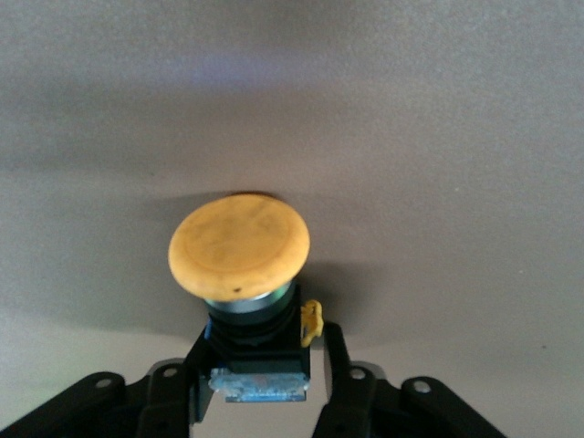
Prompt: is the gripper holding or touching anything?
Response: yes, it looks like it has the base of a yellow-topped push button between its black fingers.

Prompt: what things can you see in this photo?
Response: a yellow push button, black gripper fingers, a plain grey surface

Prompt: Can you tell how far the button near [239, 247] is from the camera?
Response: That's 9.1 centimeters.

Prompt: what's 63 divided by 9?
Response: it's 7

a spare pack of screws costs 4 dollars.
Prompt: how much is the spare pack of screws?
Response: the spare pack of screws costs 4 dollars.

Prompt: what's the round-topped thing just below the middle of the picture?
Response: a yellow push button

